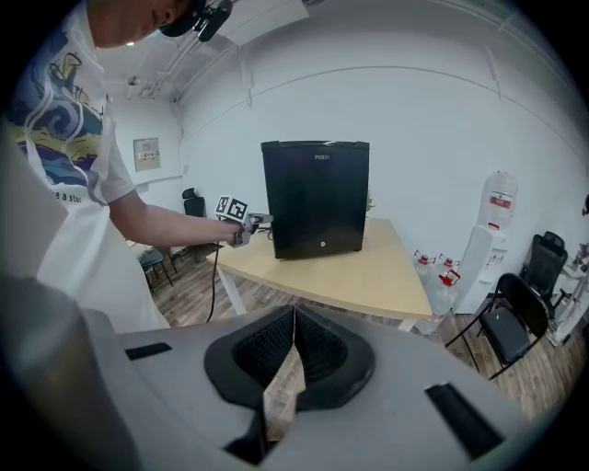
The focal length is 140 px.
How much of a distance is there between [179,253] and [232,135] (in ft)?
7.573

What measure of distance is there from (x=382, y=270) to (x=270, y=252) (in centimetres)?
52.3

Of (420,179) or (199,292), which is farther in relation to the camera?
(199,292)

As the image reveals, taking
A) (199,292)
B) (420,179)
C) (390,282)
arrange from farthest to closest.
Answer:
(199,292) > (420,179) > (390,282)

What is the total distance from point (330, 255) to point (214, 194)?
205.2cm

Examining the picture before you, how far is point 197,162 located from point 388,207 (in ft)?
8.968

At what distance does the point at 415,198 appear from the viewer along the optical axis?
37.02 inches

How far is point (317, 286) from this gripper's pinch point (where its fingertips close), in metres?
0.390

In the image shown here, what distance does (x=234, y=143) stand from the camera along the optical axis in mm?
1473

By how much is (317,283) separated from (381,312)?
0.762ft

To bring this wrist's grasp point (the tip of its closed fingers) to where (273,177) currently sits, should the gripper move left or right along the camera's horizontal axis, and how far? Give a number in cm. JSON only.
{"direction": "left", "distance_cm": 7.2}

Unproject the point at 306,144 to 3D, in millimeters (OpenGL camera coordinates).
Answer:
(35, 325, -435)

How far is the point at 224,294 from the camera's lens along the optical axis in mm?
1392

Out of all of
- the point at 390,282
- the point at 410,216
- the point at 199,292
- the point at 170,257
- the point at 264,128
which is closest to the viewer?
the point at 390,282

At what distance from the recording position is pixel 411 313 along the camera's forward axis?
316 millimetres

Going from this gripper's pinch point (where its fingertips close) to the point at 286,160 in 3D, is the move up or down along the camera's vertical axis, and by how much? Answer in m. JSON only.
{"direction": "up", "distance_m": 0.325}

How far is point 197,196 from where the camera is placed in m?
2.135

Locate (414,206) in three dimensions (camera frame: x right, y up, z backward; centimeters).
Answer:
(100.8, 26.8, -96.5)

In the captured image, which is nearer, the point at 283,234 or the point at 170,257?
the point at 283,234

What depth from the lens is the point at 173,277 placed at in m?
1.630

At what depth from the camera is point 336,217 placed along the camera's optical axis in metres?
0.556

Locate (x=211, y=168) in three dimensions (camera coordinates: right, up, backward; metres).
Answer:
(-1.266, 1.034, -1.777)

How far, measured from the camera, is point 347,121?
0.946 m

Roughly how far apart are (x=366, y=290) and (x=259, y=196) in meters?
1.498

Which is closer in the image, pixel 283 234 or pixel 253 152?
pixel 283 234

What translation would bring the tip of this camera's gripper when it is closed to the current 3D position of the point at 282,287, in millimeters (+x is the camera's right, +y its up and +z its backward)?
(-41, -131, -395)

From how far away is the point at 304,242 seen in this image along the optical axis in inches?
22.94
